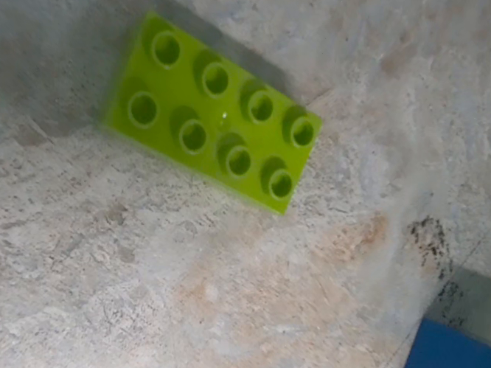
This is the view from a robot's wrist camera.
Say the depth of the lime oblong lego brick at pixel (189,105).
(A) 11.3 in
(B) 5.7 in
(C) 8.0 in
B

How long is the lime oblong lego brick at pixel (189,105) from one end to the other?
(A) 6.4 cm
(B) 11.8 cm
A

